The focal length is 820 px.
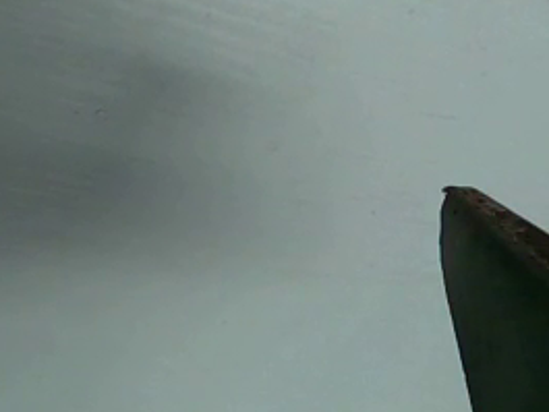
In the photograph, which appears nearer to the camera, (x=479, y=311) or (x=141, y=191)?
(x=479, y=311)

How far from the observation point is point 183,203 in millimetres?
255

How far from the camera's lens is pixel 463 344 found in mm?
140

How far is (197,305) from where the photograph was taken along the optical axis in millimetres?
279

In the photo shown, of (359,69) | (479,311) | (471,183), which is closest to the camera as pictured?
(479,311)

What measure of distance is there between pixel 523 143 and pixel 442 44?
5.3 centimetres

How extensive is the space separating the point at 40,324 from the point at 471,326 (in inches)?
6.77

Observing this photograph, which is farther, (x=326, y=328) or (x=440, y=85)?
(x=326, y=328)

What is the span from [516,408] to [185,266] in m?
0.168

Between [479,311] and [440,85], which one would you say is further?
[440,85]

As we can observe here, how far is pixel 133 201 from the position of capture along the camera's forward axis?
9.83 inches

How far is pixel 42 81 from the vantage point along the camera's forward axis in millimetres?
220

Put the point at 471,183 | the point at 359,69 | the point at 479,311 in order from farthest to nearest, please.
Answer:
the point at 471,183 → the point at 359,69 → the point at 479,311

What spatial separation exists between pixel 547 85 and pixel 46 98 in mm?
159

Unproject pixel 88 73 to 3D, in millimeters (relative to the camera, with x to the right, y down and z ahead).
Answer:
(-52, -37, 223)

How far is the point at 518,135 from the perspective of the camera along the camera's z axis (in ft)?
0.902

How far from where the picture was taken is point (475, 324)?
13.2cm

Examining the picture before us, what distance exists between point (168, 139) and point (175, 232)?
3.4 centimetres

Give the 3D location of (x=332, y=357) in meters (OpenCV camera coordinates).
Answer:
(0.021, 0.055, 0.309)

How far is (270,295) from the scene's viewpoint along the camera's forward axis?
285 mm

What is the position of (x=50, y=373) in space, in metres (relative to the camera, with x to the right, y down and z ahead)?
(-0.076, 0.056, 0.279)

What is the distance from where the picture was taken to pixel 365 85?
24.9 centimetres

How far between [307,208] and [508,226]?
14.9 cm
